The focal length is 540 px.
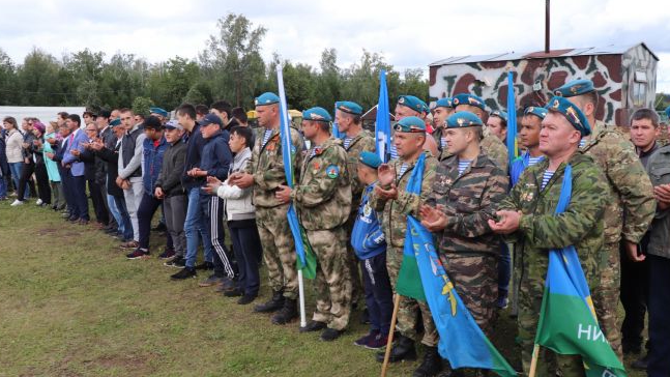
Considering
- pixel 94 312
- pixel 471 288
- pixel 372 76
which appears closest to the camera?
pixel 471 288

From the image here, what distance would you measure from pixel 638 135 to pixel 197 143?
514 centimetres

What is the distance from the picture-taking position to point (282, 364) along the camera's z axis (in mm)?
5009

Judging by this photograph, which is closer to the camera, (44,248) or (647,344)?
(647,344)

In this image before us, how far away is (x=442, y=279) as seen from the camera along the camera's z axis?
4142 mm

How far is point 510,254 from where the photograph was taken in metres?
5.92

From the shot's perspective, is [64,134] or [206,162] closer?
[206,162]

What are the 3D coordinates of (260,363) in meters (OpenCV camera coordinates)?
(-0.69, 1.61, 5.04)

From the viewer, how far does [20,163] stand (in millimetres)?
13545

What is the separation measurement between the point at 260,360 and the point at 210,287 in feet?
8.11

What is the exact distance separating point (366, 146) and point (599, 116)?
6792mm

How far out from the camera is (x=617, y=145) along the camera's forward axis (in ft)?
13.1

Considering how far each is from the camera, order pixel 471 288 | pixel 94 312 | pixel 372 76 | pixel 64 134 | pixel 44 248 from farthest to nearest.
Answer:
pixel 372 76 → pixel 64 134 → pixel 44 248 → pixel 94 312 → pixel 471 288

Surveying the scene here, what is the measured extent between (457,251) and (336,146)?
1.82m

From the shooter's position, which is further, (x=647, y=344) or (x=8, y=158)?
(x=8, y=158)

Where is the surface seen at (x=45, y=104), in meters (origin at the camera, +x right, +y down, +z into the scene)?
(-26.77, -7.79, 50.59)

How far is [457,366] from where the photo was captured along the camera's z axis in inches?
158

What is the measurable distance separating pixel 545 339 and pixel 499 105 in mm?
8820

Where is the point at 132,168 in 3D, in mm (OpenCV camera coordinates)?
(-3203, -319, 8629)

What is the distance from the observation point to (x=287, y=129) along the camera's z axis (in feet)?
18.7

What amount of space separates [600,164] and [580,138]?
2.47ft

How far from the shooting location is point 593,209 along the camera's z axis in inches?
127

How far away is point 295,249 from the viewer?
6.01 meters
